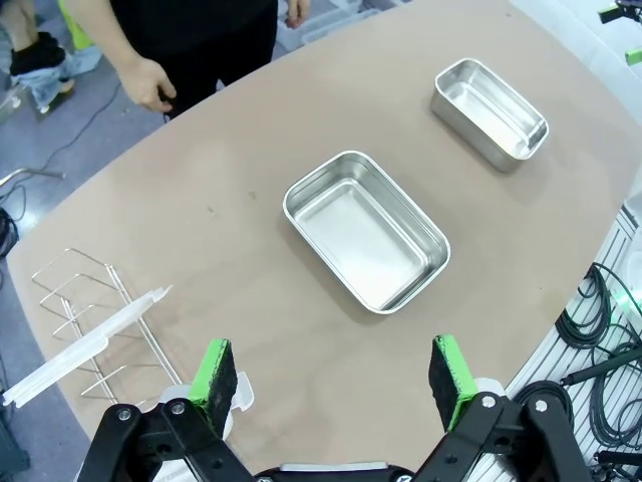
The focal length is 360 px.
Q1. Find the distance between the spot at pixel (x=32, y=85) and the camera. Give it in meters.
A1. Around 1.358 meters.

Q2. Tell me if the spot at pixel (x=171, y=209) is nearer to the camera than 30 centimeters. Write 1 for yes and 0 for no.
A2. 0

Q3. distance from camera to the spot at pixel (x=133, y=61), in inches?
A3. Roughly 19.0 inches.

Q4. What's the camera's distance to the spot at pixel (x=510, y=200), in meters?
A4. The camera is 0.491 meters from the spot at pixel (x=510, y=200).

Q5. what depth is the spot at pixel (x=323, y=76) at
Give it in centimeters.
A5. Close to 54.6 centimeters.

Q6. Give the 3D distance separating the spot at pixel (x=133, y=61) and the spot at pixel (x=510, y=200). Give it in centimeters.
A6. About 62.7 centimeters, straight-line.

